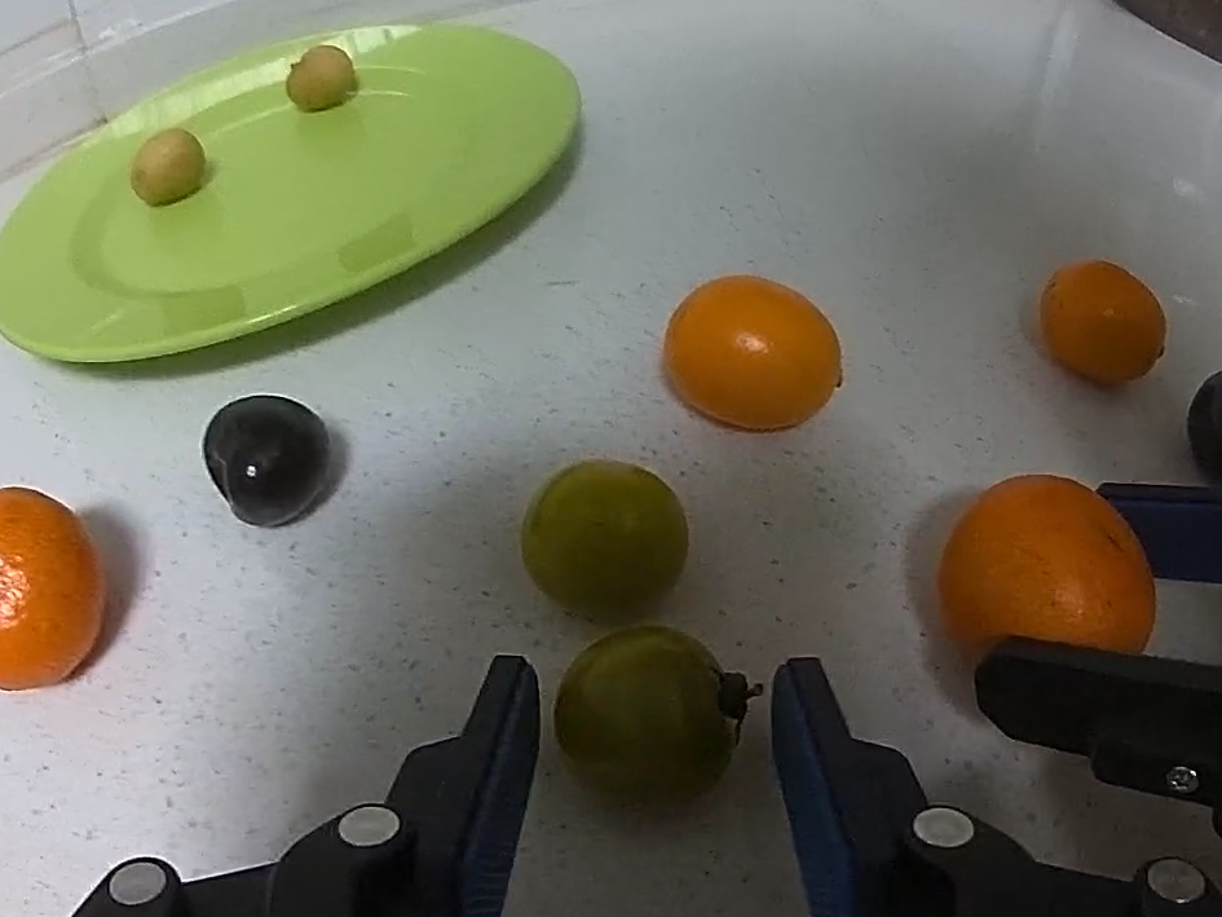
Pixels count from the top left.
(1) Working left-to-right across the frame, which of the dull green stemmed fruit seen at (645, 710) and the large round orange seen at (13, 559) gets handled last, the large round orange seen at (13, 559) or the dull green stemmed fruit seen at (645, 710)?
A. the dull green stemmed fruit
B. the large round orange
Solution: A
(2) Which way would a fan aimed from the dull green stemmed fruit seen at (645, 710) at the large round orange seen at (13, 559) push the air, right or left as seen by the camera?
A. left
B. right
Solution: A
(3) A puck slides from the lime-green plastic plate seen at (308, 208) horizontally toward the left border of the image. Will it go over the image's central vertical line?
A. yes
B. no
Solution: B
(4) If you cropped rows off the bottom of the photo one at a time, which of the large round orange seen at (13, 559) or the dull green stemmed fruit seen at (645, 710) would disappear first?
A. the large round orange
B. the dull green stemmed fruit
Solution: B
